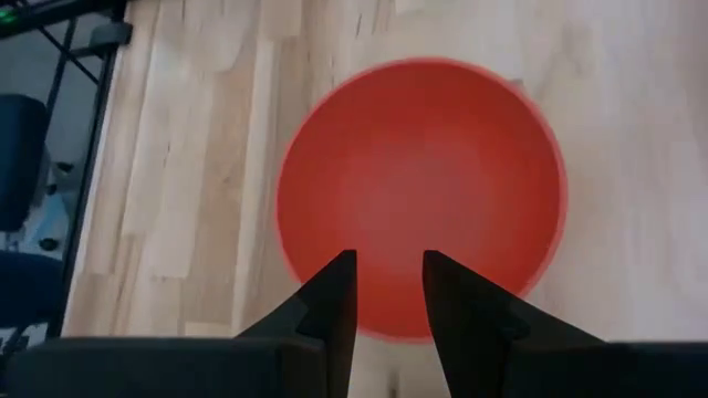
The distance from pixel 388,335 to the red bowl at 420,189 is 108 mm.
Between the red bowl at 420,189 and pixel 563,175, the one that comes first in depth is pixel 563,175.
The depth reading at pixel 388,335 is 168 mm.
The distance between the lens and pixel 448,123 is 224 mm.
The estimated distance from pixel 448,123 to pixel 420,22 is 114 mm.
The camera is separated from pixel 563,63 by 244 mm.
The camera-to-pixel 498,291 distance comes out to 77 mm.
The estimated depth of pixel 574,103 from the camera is 236 mm.
